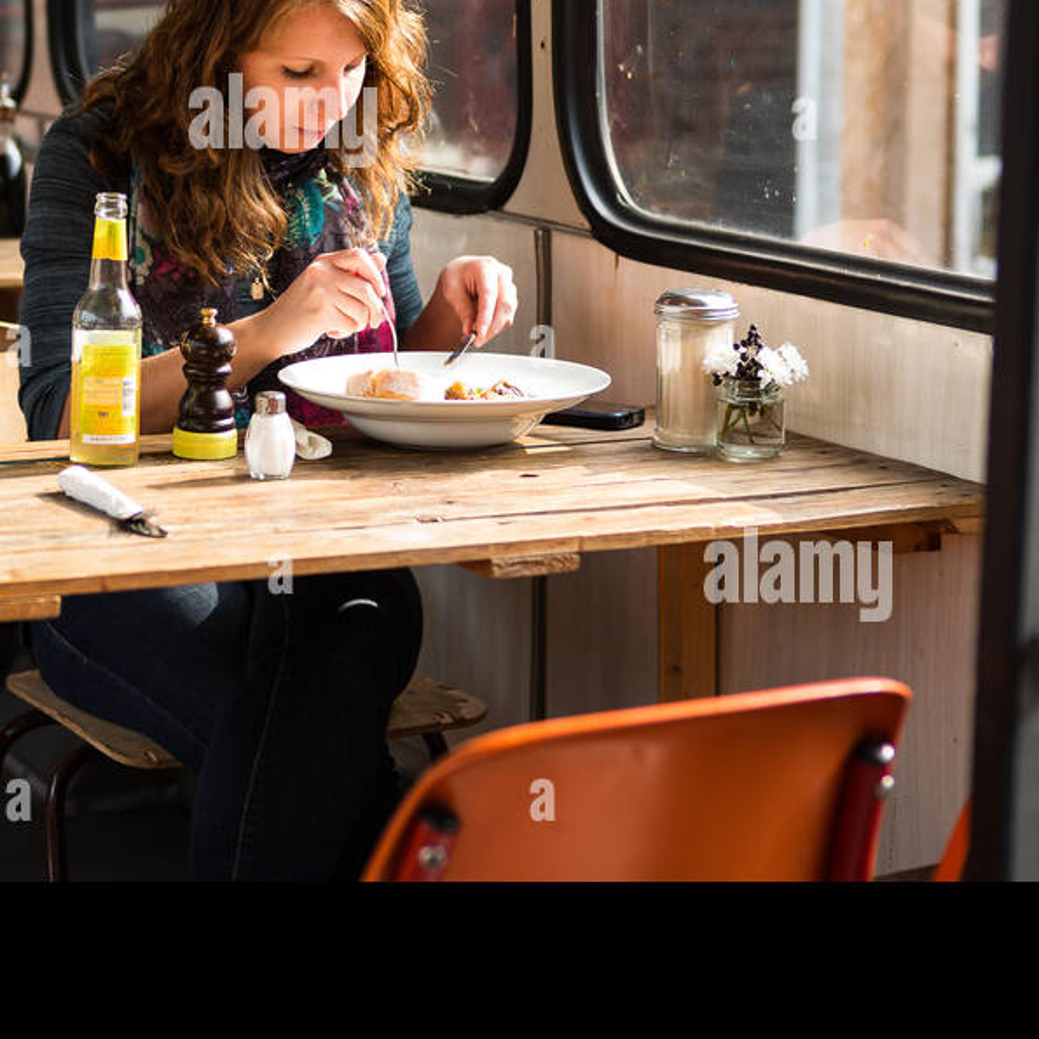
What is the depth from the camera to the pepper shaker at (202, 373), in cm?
280.1
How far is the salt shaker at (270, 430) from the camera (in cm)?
271.9
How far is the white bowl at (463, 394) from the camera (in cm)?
289.1
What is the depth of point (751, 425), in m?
2.936
